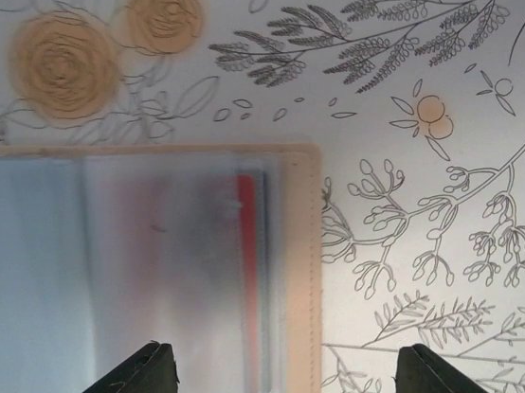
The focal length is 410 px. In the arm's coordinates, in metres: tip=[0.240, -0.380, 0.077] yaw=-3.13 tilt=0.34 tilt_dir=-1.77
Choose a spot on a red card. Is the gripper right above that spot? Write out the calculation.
Red card: pixel (246, 266)
Going straight down, the gripper lands at: (275, 288)
Offset right in the image ≈ -0.011 m
Offset up in the image ≈ 0.009 m
Image right, in the arm's axes = (cos(yaw), sin(yaw)) = (cos(-3.13), sin(-3.13)) = (-1.000, -0.012)
Image up, in the arm's axes = (-sin(yaw), cos(yaw)) = (0.012, -1.000)
Move = offset right × image right + offset up × image up = -0.011 × (-1.000, -0.012) + 0.009 × (0.012, -1.000) = (0.011, -0.009) m
Goal = tip + move = (0.240, -0.380) + (0.011, -0.009) = (0.251, -0.389) m
Length of the move = √(0.011² + (-0.009)²) = 0.014 m
Lined up (within 0.02 m)? 0.014 < 0.02, so yes
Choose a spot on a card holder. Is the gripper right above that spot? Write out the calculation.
Card holder: pixel (104, 276)
Going straight down, the gripper lands at: (275, 288)
Offset right in the image ≈ -0.066 m
Offset up in the image ≈ 0.007 m
Image right, in the arm's axes = (cos(yaw), sin(yaw)) = (cos(-3.13), sin(-3.13)) = (-1.000, -0.012)
Image up, in the arm's axes = (-sin(yaw), cos(yaw)) = (0.012, -1.000)
Move = offset right × image right + offset up × image up = -0.066 × (-1.000, -0.012) + 0.007 × (0.012, -1.000) = (0.066, -0.006) m
Goal = tip + move = (0.240, -0.380) + (0.066, -0.006) = (0.306, -0.386) m
Length of the move = √(0.066² + (-0.006)²) = 0.066 m
Lined up (within 0.02 m)? 0.066 ≥ 0.02, so no
